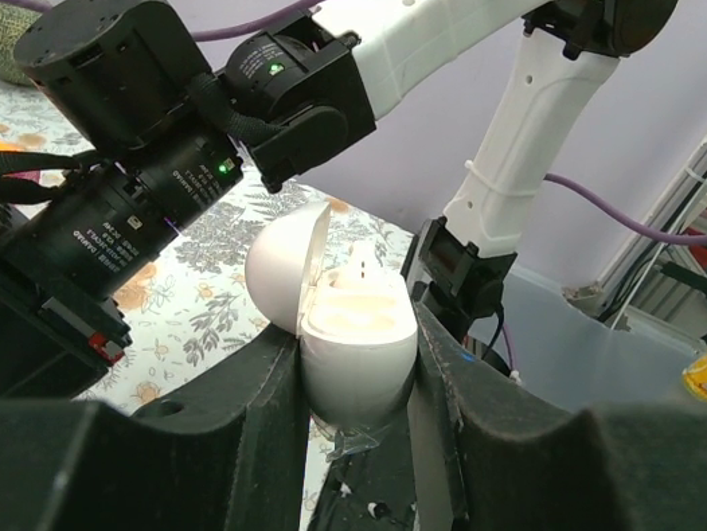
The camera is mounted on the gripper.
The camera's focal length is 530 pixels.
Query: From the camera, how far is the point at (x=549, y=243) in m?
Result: It's 0.809 m away.
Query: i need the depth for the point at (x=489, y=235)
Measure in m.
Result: Around 0.465 m.
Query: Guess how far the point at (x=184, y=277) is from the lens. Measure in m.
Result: It's roughly 0.536 m from the lens.
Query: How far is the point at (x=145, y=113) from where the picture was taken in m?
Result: Estimated at 0.247 m.
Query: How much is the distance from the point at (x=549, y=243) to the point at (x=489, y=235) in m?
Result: It comes to 0.389 m.
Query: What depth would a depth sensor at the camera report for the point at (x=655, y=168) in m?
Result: 0.719 m from the camera.
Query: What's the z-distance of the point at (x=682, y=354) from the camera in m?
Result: Roughly 0.792 m.
